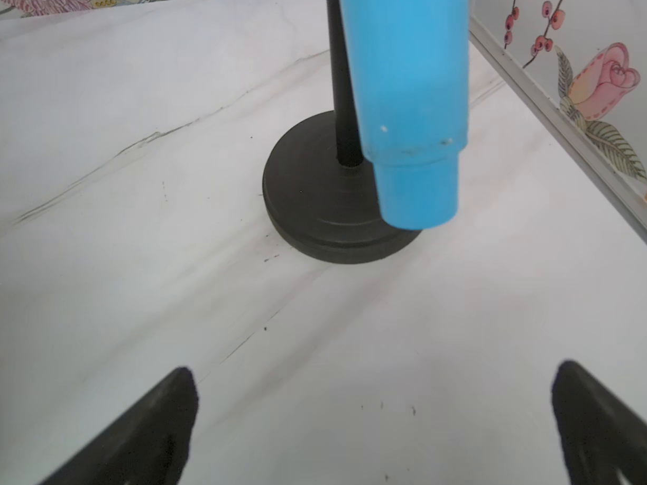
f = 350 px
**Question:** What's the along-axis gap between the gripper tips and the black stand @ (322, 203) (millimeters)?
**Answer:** Approximately 117 millimeters

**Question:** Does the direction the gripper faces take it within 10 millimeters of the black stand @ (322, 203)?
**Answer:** No

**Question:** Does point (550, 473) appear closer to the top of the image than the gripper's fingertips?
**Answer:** No

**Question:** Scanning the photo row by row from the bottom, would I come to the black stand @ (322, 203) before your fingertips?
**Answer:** No

